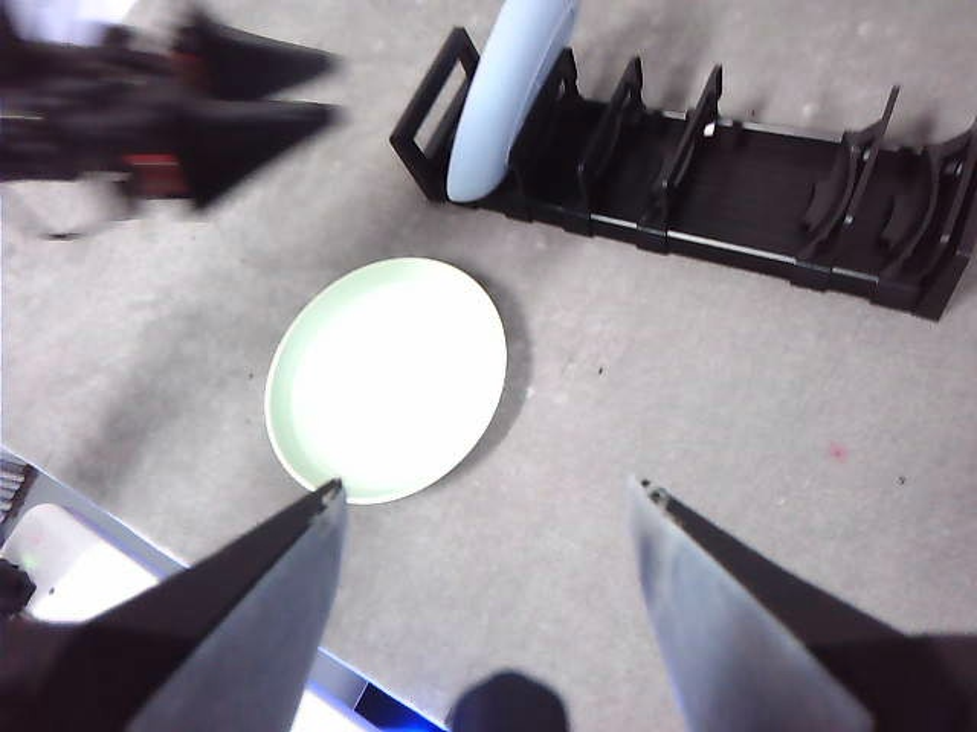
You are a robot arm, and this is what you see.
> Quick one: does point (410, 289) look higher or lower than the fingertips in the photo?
In the photo, point (410, 289) appears higher than the fingertips.
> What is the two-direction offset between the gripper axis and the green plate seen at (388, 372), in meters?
Move 0.090 meters left and 0.133 meters down.
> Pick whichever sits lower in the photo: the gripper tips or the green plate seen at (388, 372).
In the photo, the gripper tips appear lower than the green plate seen at (388, 372).
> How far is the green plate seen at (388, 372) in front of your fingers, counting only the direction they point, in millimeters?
Looks like 404 millimeters.
